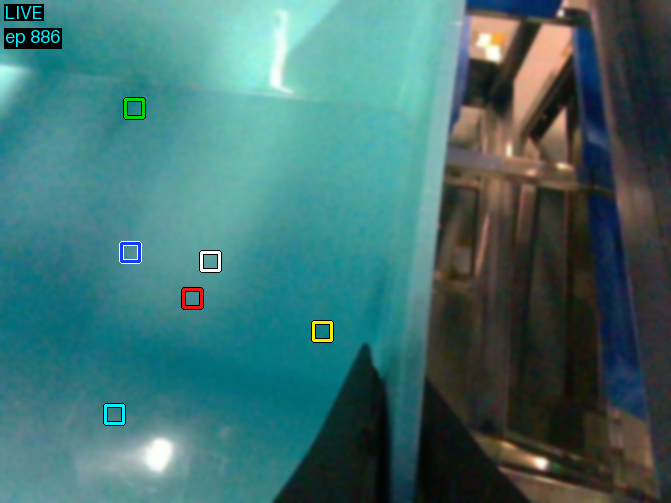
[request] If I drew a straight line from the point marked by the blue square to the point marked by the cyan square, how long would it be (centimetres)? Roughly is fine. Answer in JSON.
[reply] {"estimate_cm": 7}
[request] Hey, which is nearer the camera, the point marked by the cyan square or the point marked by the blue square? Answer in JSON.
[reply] {"estimate": "point marked by the cyan square"}
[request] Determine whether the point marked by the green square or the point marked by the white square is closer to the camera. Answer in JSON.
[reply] {"estimate": "point marked by the white square"}
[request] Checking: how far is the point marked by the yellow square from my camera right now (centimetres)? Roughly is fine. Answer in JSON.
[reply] {"estimate_cm": 17}
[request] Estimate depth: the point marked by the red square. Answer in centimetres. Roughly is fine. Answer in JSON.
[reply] {"estimate_cm": 18}
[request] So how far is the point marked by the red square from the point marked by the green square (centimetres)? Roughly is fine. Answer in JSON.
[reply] {"estimate_cm": 11}
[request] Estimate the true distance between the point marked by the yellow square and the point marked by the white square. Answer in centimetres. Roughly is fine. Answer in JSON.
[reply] {"estimate_cm": 6}
